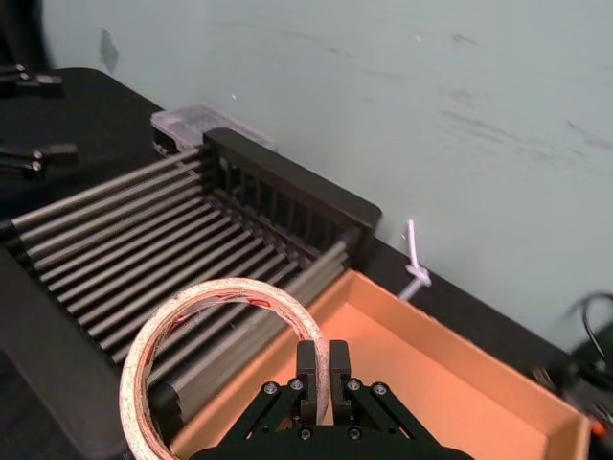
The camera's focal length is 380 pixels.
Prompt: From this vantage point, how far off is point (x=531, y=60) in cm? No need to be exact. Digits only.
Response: 28

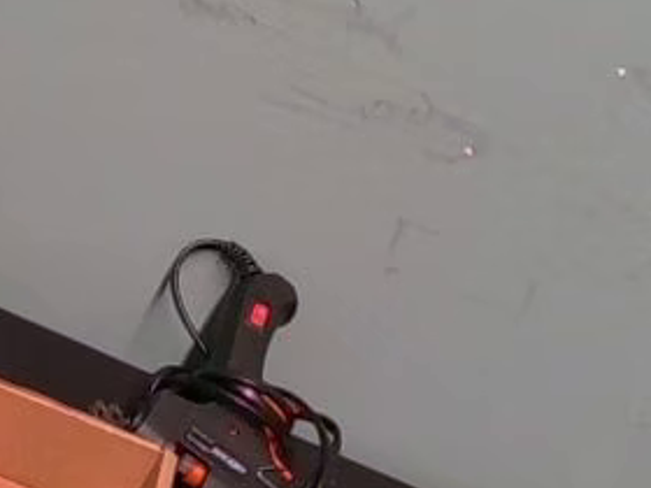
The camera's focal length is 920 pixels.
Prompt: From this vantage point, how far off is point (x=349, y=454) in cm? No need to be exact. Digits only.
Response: 44

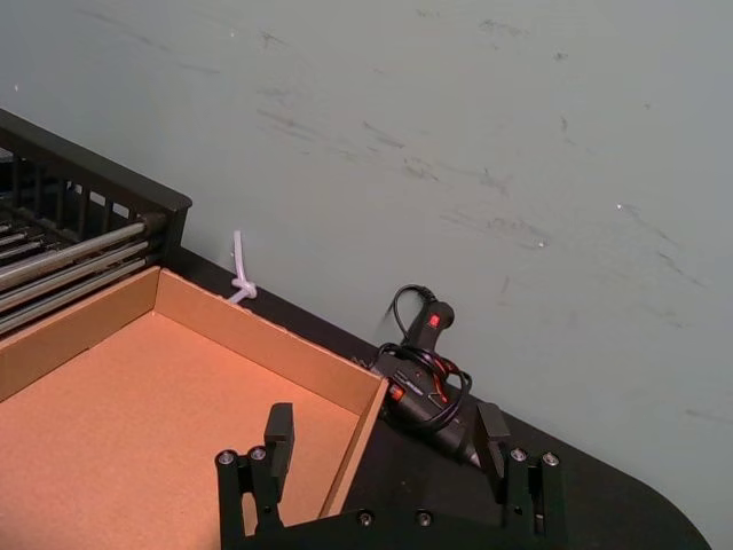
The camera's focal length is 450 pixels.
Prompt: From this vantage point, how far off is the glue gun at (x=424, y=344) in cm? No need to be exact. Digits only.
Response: 36

